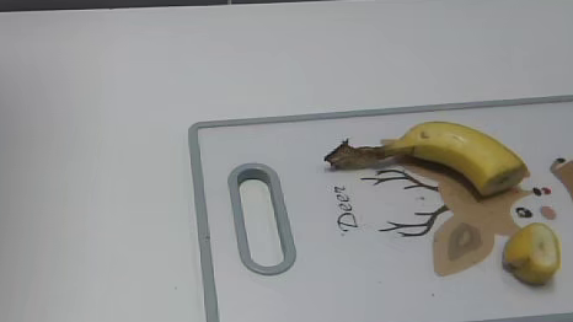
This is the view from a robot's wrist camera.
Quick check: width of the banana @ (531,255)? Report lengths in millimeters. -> Approximately 37mm.
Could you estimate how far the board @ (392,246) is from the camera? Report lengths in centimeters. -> 42.8cm.
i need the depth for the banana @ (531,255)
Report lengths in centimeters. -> I'd estimate 39.6cm.
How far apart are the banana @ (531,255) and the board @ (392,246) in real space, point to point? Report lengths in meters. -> Somewhere around 0.086m.
